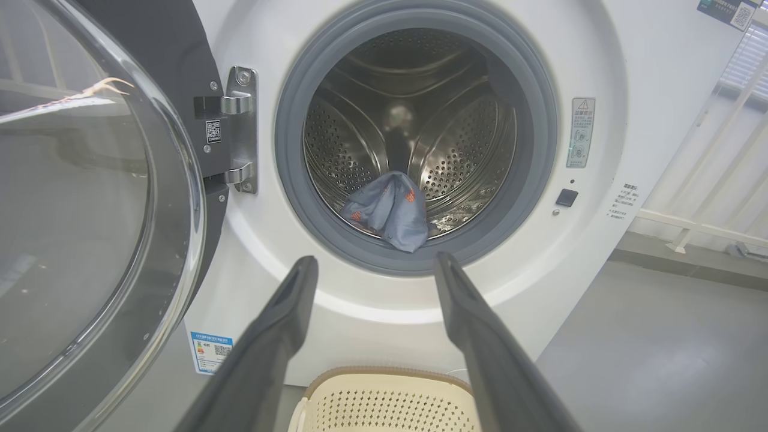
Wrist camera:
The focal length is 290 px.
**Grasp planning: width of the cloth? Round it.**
13 cm

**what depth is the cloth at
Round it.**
46 cm

